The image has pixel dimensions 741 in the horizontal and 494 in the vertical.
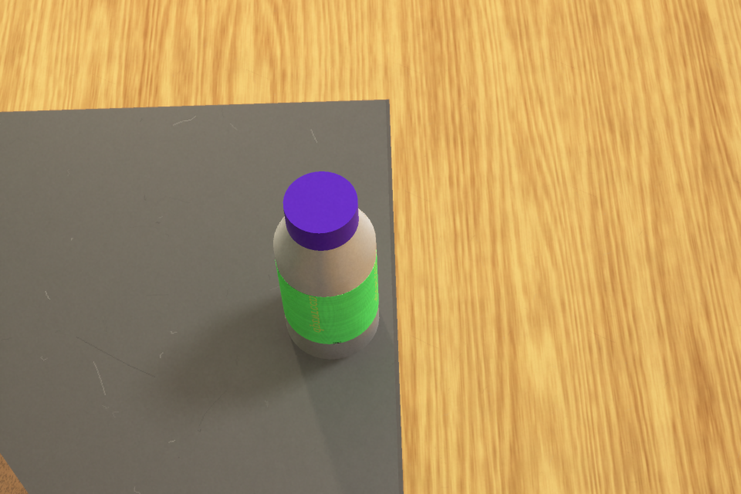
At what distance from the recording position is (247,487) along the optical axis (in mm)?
542

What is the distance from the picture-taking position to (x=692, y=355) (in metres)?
1.402

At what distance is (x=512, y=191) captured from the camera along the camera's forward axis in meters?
1.526

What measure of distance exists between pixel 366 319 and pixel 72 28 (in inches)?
48.70

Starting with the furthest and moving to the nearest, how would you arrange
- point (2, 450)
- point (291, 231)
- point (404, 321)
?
point (404, 321) → point (2, 450) → point (291, 231)

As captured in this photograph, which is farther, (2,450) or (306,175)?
(2,450)

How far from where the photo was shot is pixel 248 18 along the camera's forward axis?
1686 mm

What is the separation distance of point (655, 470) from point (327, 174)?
91.8 centimetres

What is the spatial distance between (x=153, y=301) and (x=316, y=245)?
0.122m

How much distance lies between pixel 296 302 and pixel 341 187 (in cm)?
5.9

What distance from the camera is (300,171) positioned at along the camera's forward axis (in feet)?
2.069

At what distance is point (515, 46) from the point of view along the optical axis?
1.648 meters

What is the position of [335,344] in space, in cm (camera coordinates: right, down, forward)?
(-1.6, 4.4, 56.2)

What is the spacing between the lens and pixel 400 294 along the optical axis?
57.21 inches

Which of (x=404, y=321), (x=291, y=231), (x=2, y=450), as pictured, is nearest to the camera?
(x=291, y=231)

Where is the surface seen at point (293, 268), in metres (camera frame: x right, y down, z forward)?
(-0.032, 0.009, 0.518)

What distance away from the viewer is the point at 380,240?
0.608 meters

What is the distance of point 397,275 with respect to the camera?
1467 mm

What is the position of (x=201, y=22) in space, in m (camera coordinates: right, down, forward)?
(-0.226, -0.299, 1.684)

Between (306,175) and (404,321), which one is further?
(404,321)

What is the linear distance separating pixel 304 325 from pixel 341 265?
50 mm

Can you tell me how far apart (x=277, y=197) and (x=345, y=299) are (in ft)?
0.357

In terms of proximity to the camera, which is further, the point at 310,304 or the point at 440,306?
the point at 440,306
